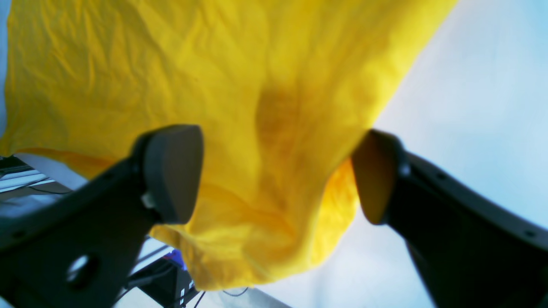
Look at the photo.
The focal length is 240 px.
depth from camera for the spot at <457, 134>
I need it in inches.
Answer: 4.7 inches
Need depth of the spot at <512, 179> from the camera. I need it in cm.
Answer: 11.1 centimeters
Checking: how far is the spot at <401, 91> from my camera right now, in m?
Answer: 0.126 meters
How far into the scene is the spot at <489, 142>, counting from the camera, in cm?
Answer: 11.3 centimeters
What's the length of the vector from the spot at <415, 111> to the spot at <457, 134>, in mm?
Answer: 23 millimeters
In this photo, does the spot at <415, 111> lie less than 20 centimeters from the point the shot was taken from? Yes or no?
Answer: yes
